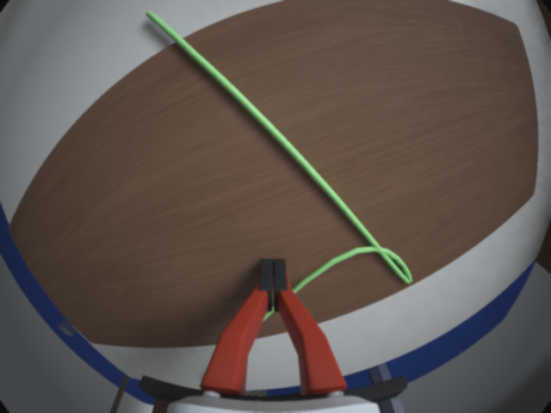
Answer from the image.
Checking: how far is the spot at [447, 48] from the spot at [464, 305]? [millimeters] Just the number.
295
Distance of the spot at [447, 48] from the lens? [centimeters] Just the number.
7.5
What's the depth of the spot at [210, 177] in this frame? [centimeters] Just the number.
10.4
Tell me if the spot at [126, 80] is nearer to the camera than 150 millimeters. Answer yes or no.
Yes
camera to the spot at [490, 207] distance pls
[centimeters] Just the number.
11.9
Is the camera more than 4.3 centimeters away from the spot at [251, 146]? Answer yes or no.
Yes
